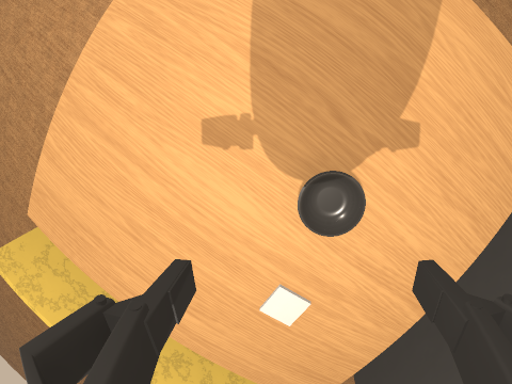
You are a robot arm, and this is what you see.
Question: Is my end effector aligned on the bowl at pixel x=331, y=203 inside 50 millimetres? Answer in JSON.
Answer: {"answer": false}

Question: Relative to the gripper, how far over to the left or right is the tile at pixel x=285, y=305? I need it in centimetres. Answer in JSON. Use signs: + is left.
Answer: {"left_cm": 2.4}

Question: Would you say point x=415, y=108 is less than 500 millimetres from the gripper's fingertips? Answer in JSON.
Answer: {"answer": true}

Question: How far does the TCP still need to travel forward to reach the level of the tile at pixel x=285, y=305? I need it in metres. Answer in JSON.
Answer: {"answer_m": 0.283}

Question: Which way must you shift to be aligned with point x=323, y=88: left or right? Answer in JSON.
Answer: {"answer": "right"}

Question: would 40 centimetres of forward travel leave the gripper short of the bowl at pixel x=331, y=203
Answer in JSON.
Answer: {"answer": false}

